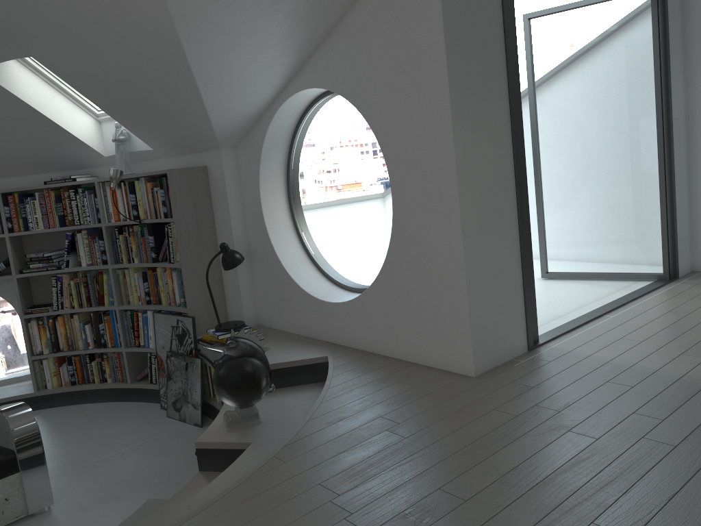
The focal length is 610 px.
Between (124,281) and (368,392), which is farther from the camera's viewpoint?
(124,281)

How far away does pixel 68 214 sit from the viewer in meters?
5.45

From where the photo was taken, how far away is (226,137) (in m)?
4.64

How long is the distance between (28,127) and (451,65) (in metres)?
3.78

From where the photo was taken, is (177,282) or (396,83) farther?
(177,282)

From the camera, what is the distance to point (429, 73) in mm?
3238

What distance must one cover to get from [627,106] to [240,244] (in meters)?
23.7

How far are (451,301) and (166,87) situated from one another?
231 centimetres

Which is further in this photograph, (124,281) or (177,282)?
(124,281)

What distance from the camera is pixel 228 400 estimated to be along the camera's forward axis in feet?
11.1

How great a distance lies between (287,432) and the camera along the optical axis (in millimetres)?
3328

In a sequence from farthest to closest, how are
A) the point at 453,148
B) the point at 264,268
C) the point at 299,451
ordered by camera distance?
1. the point at 264,268
2. the point at 453,148
3. the point at 299,451

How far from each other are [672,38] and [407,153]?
2.91 meters

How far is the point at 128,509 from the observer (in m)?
3.72

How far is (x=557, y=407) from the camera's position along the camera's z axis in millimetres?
2855

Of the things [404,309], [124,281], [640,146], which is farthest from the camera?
[640,146]

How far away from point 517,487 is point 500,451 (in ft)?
0.93

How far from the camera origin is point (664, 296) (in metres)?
4.57

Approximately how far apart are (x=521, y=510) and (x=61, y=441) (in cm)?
408

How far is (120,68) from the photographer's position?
3.92m

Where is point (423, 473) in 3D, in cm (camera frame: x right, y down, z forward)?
(29, 90, 240)

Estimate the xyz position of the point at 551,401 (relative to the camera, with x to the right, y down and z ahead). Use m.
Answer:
(0.97, 0.76, 2.94)

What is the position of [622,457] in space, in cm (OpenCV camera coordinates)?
(106, 82, 235)
